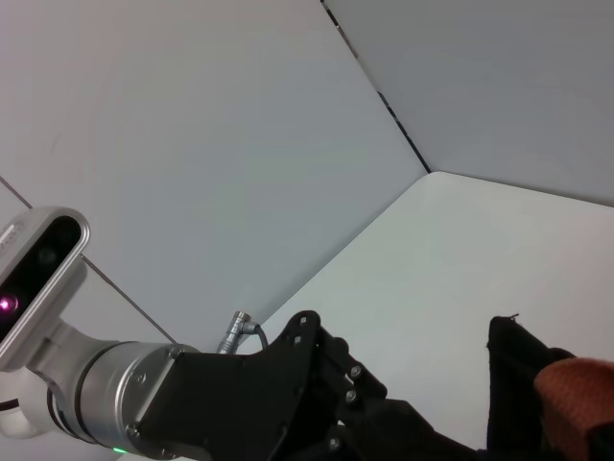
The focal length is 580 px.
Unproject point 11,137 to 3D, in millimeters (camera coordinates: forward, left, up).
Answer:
(604, 311, 97)

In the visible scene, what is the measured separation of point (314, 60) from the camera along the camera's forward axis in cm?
71.4

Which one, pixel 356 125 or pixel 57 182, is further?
pixel 356 125

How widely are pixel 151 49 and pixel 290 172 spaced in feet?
0.71

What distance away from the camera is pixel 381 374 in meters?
0.55

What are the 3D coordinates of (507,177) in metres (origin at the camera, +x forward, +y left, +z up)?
(0.650, -0.216, 0.061)

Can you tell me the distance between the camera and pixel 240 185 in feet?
2.35

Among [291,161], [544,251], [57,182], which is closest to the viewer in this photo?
[544,251]

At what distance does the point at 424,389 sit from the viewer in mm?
502

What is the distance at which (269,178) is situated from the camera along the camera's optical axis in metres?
0.73

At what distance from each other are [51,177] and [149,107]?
12.9cm

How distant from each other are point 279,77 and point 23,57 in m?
0.28

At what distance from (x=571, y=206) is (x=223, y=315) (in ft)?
1.41

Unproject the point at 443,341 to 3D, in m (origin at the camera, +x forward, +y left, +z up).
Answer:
(0.530, -0.118, -0.100)

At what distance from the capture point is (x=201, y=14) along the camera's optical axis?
0.65m

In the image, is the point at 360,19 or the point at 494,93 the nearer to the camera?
the point at 494,93

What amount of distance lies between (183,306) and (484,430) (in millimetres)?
414

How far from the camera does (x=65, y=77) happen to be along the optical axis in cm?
61.1

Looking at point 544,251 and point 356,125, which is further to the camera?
point 356,125

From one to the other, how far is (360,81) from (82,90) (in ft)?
1.09

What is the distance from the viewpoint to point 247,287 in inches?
29.71

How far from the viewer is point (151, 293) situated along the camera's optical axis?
706 millimetres

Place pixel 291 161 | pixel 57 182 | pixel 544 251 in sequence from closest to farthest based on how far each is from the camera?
pixel 544 251
pixel 57 182
pixel 291 161
